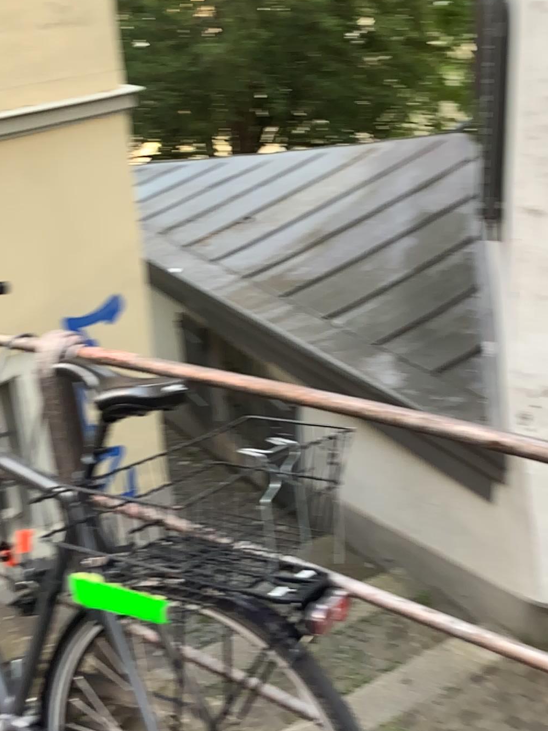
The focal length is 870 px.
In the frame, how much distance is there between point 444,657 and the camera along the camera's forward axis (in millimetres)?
4630

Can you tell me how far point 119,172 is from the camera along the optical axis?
15.4 feet

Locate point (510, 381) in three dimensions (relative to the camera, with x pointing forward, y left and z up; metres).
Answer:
(4.23, -1.13, -0.08)

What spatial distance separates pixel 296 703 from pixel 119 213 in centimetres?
333

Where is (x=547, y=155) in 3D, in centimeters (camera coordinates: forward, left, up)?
(371, -115, 89)

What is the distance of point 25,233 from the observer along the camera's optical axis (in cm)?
433

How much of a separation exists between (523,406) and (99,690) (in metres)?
2.95

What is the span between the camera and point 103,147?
15.0 feet

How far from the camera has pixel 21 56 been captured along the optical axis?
160 inches

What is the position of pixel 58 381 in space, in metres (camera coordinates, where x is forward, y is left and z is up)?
(1.65, 0.41, -0.03)

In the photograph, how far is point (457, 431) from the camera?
1238 mm

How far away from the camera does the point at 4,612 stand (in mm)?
2397

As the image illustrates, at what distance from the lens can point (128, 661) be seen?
5.71ft

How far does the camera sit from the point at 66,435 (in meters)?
1.66
